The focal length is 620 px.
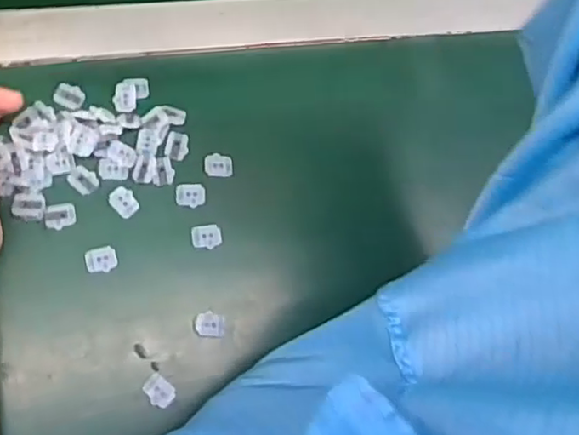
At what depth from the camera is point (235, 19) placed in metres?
0.534

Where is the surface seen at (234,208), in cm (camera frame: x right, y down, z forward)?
(-4.4, -0.8, 47.9)

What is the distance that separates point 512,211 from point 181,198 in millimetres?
242

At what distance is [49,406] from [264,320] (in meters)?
0.160

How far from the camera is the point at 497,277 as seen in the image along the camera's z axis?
0.279m

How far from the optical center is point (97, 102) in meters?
0.463

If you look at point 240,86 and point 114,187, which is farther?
point 240,86

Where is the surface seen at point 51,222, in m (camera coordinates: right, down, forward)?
(-0.172, 0.004, 0.432)

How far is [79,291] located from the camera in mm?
428

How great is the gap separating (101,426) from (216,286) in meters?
0.122

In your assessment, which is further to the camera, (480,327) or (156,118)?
(156,118)

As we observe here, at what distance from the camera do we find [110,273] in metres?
0.438

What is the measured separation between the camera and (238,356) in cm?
45.0

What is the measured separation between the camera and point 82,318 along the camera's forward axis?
426 mm

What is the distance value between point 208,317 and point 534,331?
0.810ft

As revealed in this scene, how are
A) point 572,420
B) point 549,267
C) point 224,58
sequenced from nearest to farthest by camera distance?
1. point 572,420
2. point 549,267
3. point 224,58

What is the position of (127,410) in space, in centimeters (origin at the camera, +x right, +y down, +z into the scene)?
(-10.9, 12.9, 41.7)

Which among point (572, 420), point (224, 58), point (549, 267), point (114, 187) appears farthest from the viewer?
point (224, 58)

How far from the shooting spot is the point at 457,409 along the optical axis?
0.787 feet

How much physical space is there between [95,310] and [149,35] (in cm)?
23.8

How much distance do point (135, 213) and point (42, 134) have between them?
8.9 centimetres

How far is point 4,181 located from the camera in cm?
42.8
